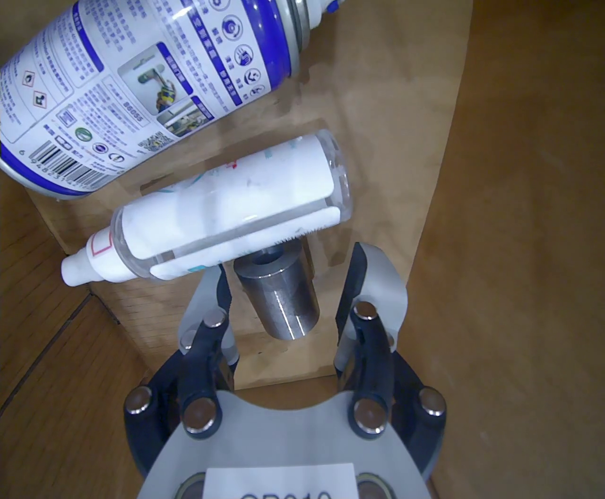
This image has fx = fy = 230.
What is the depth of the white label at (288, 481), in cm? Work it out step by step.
True size ≈ 3.5 cm
Endpoints: (204, 481), (355, 481)
Apparent size = 355 − 204 = 151 px
Depth = focal length × true size / apparent size = 230 × 3.5 / 151 = 5.3 cm
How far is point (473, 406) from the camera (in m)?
0.12
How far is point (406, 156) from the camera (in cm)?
12.3
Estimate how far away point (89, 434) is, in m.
0.13
